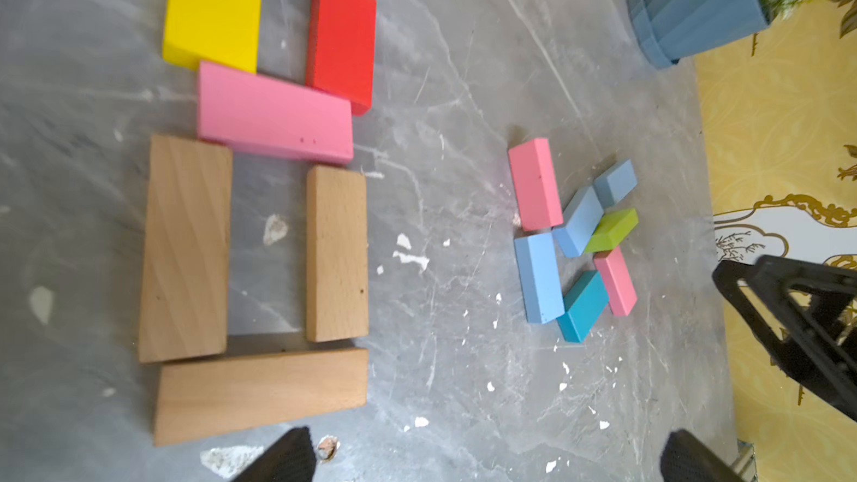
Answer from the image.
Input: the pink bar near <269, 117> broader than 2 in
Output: no
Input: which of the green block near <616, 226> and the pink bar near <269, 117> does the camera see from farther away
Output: green block
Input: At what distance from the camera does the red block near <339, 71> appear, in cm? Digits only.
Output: 18.1
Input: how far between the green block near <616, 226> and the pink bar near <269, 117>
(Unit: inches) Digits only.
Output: 10.5
